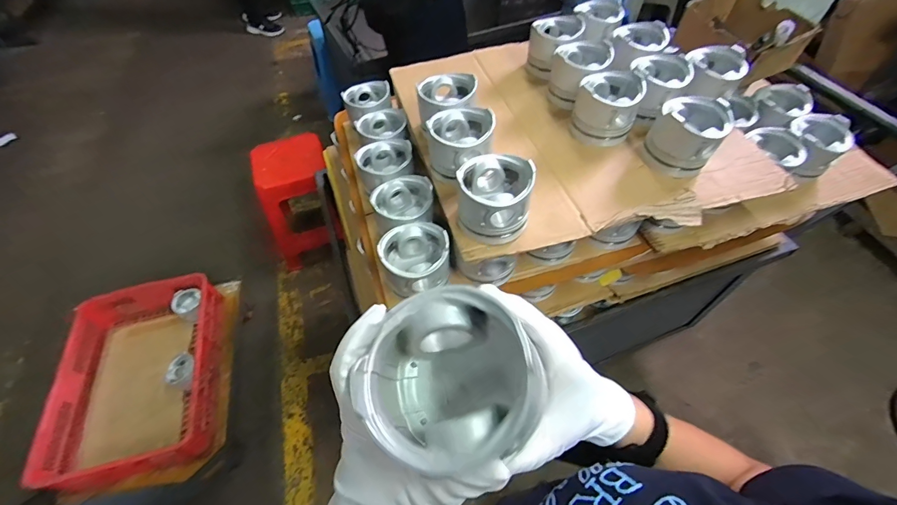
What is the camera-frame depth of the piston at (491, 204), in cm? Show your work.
Edges: (495, 154), (495, 245)
Actual size across the line of sight ≈ 13.1 cm
Size in pixels = 245 - 154 = 91 px
Focal length ≈ 390 px
Depth = focal length · actual size / size in pixels = 390 · 13.1 / 91 = 56.1 cm
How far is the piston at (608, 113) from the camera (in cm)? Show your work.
Edges: (572, 108), (639, 107)
Actual size across the line of sight ≈ 11.6 cm
Size in pixels = √((639 - 572)² + (108 - 107)²) = 67 px
Depth = focal length · actual size / size in pixels = 390 · 11.6 / 67 = 67.5 cm
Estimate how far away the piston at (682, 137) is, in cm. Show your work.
Edges: (712, 98), (657, 171)
Actual size across the line of sight ≈ 14.7 cm
Size in pixels = √((712 - 657)² + (171 - 98)²) = 91 px
Depth = focal length · actual size / size in pixels = 390 · 14.7 / 91 = 63.0 cm
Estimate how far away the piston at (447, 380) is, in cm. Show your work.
Edges: (347, 384), (547, 384)
Actual size across the line of sight ≈ 13.0 cm
Size in pixels = 547 - 347 = 200 px
Depth = focal length · actual size / size in pixels = 390 · 13.0 / 200 = 25.4 cm
